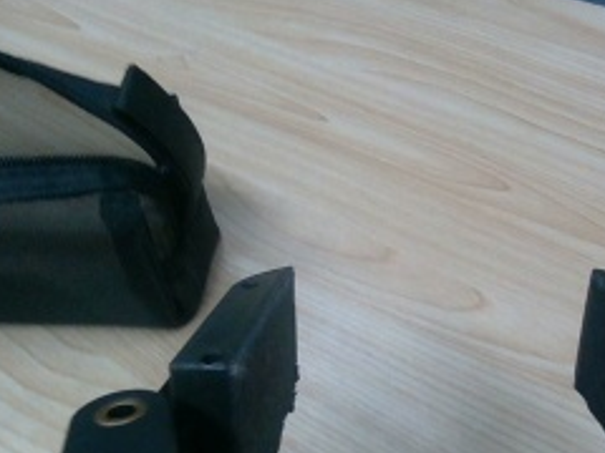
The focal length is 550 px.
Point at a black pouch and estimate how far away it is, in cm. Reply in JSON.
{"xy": [31, 212], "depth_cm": 14.6}
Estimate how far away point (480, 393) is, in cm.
18.5
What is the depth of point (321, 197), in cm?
24.1
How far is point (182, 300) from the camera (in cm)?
18.9
